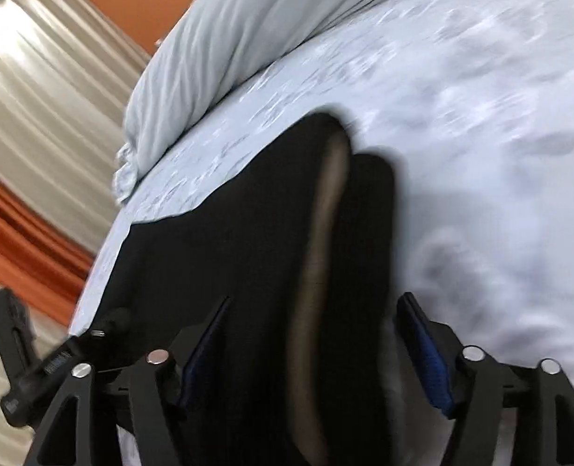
Q: How far is the surface at (192,165) to the surface at (106,231)? Answer in a sentence.
A: In the real scene, the surface at (192,165) and the surface at (106,231) are separated by 122.9 centimeters, point to point.
Q: If I drew a straight line from the surface at (209,354) to the surface at (376,341), how long would it be? Answer in a sentence.
A: Measured in 3D, the distance from the surface at (209,354) to the surface at (376,341) is 7.0 centimeters.
Q: dist the surface at (425,34) to the surface at (418,261)? Answer in a sentence.
A: The Euclidean distance from the surface at (425,34) to the surface at (418,261) measures 29.9 centimeters.
Q: Find how much deeper the surface at (192,165) is than the surface at (418,261) in this image. Answer in a sentence.
A: The additional distance from the camera to the surface at (192,165), beyond the surface at (418,261), is 39.1 centimeters.
Q: Let me know the depth of the surface at (106,231). Answer in a sentence.
A: Measured from the camera, the surface at (106,231) is 141.0 centimeters away.
